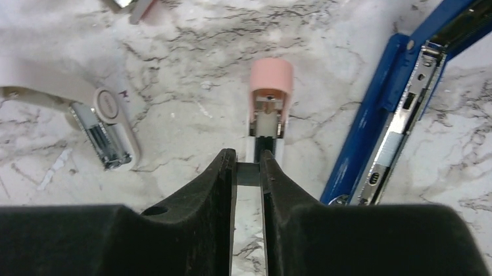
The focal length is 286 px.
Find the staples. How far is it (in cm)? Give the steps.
Pixel: (247, 172)
Edges: (247, 162), (247, 185)
Apparent span = 185 − 162 = 23 px
Physical span ≈ 1.3 cm
Distance = focal length × physical span ÷ apparent span = 286 × 1.3 ÷ 23 = 16.2 cm
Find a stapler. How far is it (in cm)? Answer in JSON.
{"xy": [270, 92], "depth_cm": 13.6}
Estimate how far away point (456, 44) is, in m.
0.152
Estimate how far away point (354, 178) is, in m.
0.209
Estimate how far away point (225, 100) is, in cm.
20.7
